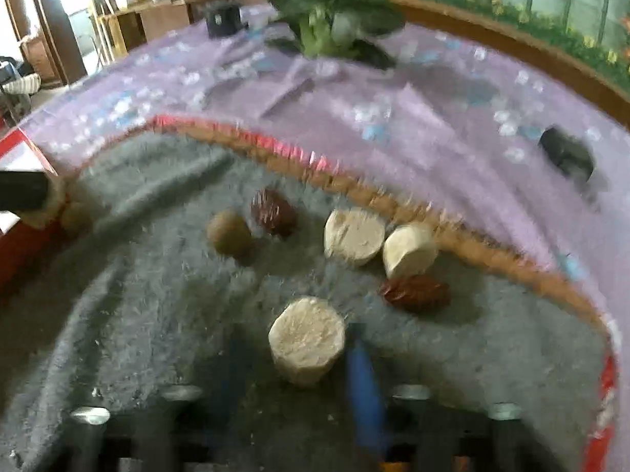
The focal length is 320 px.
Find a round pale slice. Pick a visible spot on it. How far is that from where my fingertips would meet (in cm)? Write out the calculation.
Where the fingertips would meet: pixel (292, 339), depth ≈ 12.9 cm
Round pale slice: pixel (308, 336), depth ≈ 10.6 cm
Ahead = object depth - fingertip depth = 10.6 - 12.9 = -2.3 cm
Right of the fingertips ≈ 0.5 cm
Down from the fingertips ≈ -0.8 cm
Total distance = √(ahead² + right² + down²) = √((-2.3)² + 0.5² + (-0.8)²) = 2.5 cm
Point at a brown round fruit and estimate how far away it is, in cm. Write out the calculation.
Location: (228, 232)
Opposite edges: (218, 213), (239, 256)
Apparent span = √((239 - 218)² + (256 - 213)²) = 48 px
Physical span ≈ 2.3 cm
Distance = focal length · physical span / apparent span = 320 · 2.3 / 48 = 15.3 cm
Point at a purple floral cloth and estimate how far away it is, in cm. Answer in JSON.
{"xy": [447, 128], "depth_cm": 19.9}
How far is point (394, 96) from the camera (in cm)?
25.1
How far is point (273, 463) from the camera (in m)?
0.102
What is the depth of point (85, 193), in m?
0.198
